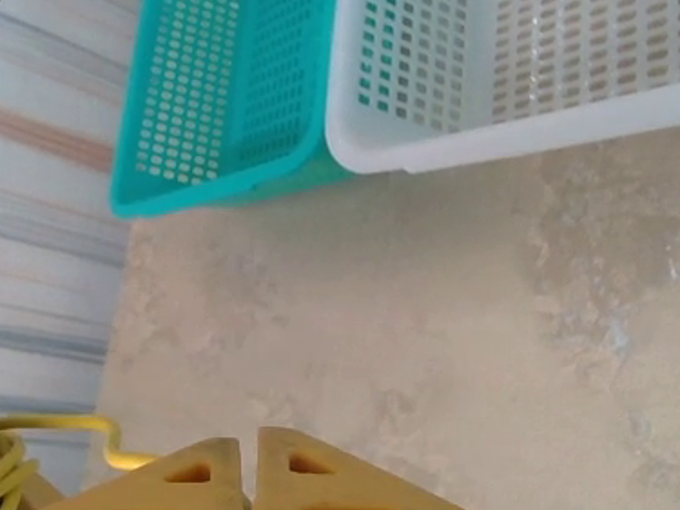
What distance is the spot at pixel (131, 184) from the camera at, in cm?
60.2
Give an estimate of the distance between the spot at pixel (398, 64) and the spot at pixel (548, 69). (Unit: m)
0.091
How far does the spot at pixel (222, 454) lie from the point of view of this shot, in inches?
3.3
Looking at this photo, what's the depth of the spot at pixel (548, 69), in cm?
44.9
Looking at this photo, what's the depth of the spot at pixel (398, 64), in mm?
448
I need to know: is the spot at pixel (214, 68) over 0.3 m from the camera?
yes
